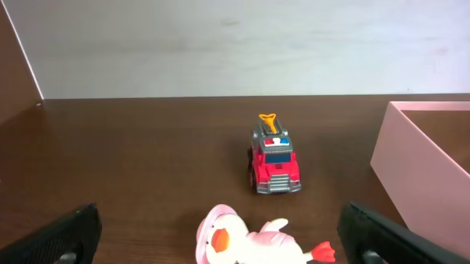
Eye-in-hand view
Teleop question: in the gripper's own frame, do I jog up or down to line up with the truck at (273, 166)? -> Down
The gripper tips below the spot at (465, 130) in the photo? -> Yes
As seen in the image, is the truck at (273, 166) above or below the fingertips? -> Above
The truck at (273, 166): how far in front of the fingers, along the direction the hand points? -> Roughly 200 mm
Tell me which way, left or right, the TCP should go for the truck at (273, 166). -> Right
